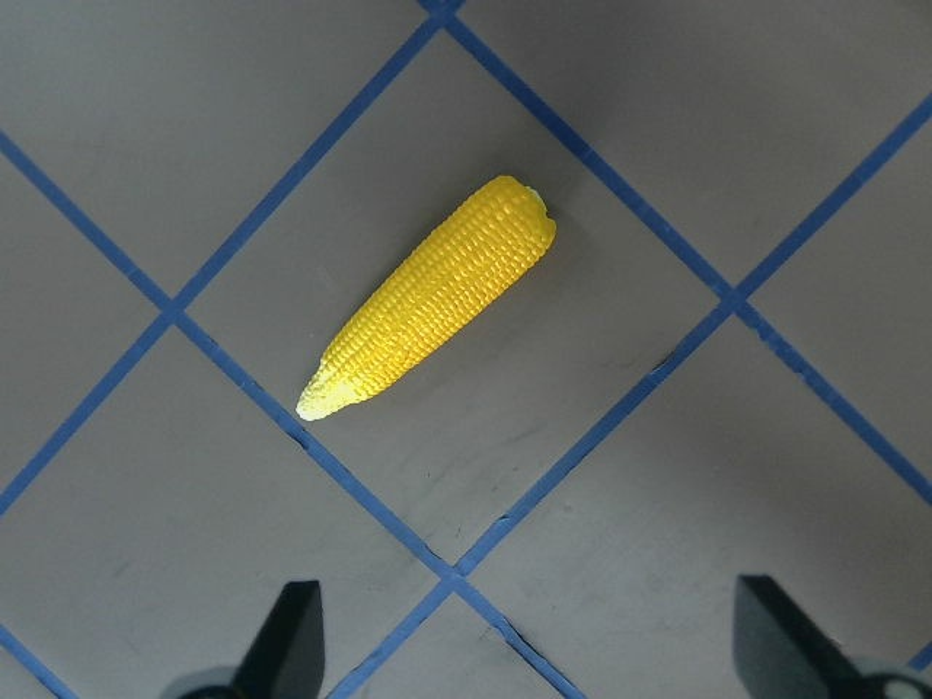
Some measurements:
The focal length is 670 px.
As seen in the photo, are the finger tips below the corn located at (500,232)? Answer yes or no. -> Yes.
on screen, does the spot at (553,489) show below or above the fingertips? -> Above.
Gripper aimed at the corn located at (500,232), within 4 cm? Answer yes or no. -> No.
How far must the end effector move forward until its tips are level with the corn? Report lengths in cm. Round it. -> Around 21 cm.
